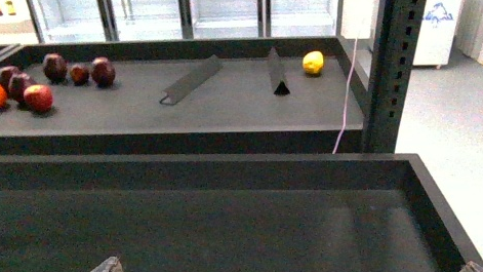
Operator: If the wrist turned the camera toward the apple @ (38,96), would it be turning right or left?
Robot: Left.
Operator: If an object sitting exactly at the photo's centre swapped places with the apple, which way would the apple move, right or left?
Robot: Right.
